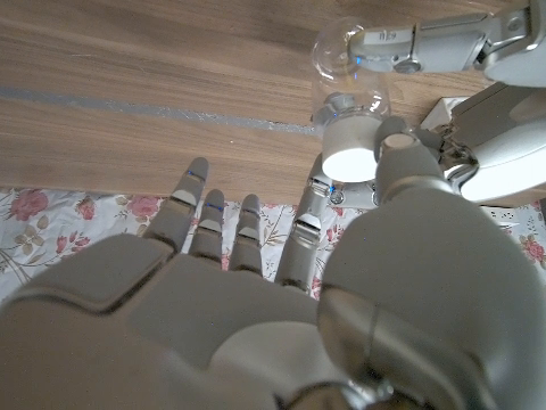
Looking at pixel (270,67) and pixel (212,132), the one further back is pixel (212,132).
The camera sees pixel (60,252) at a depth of 0.48 metres.
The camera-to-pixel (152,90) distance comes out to 0.31 metres.
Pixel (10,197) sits 0.48 metres from the camera.
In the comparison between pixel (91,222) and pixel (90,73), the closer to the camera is pixel (90,73).
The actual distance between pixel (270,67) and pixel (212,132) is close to 0.13 metres.
